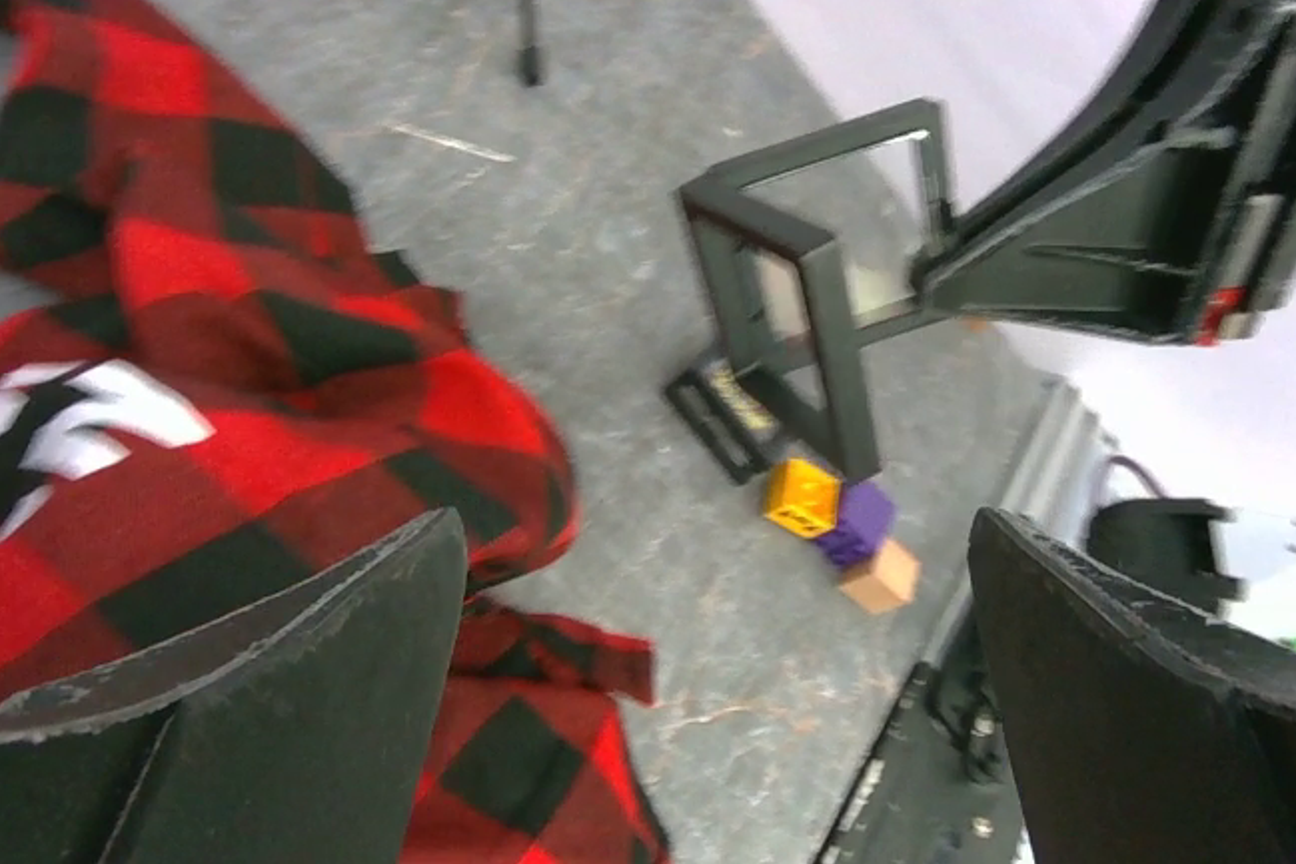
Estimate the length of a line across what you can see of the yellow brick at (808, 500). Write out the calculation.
Physical span ≈ 4.1 cm
Endpoints: (769, 481), (835, 514)
Span in pixels = √((835 - 769)² + (514 - 481)²) = 74 px
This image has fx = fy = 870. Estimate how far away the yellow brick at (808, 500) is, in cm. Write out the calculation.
Distance from the camera = focal length · physical span / span in pixels = 870 · 4.1 / 74 = 48.2 cm
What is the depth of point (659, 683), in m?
0.398
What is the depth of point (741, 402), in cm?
49.0
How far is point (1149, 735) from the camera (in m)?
0.087
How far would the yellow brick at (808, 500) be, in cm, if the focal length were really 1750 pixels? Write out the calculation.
Distance from the camera = focal length · physical span / span in pixels = 1750 · 4.1 / 74 = 97.0 cm
